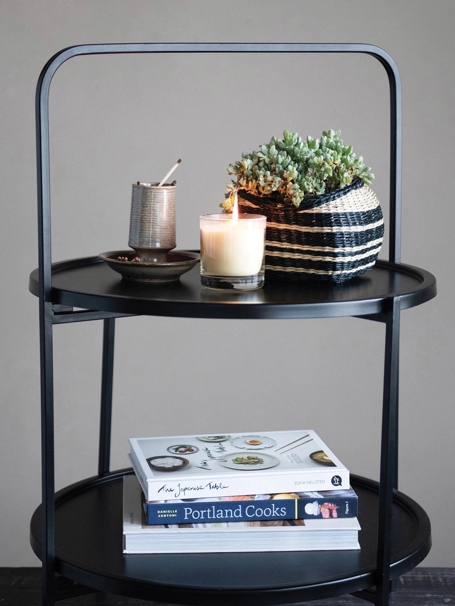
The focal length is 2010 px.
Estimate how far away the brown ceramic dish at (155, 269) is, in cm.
229.0
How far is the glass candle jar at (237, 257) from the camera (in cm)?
222.7
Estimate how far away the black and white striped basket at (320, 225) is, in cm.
227.7
